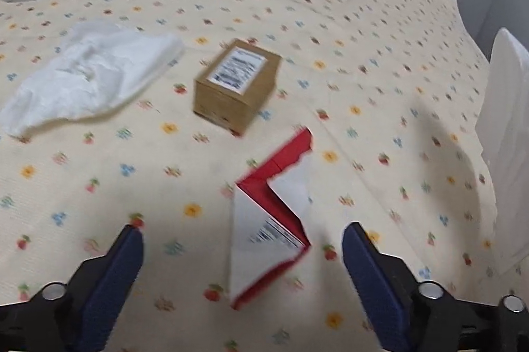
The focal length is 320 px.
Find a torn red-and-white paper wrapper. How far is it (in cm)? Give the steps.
Position in the image: (271, 202)
Edges: (233, 216), (302, 219)
Size in pixels = √((302 − 233)² + (219 − 216)²) = 69 px
True size ≈ 3.2 cm
Depth = focal length × true size ÷ size in pixels = 320 × 3.2 ÷ 69 = 14.8 cm
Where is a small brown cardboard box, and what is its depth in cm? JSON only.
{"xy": [233, 88], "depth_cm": 15.7}
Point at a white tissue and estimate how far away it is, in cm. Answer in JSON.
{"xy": [104, 62], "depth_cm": 17.3}
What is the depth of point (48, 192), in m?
0.133
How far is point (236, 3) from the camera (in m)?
0.273
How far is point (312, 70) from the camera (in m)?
0.221
